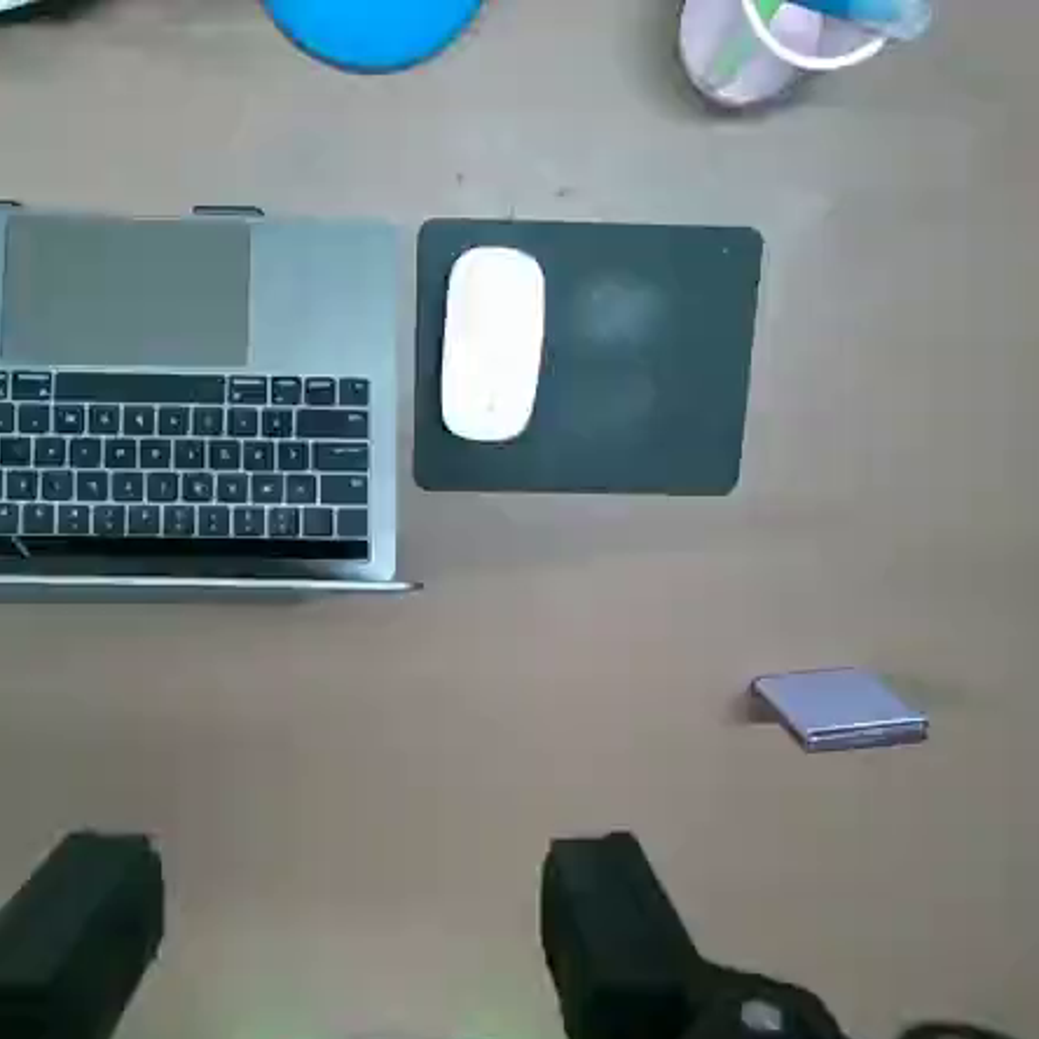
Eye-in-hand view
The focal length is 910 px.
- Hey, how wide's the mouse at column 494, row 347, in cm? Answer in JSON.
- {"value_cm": 5.8}
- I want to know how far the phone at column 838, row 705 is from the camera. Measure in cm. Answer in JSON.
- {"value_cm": 56.2}
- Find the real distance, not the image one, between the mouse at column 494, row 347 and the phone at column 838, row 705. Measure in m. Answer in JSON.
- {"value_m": 0.307}
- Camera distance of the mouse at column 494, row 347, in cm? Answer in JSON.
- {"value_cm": 53.0}
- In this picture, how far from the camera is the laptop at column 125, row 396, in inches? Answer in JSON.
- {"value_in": 19.6}
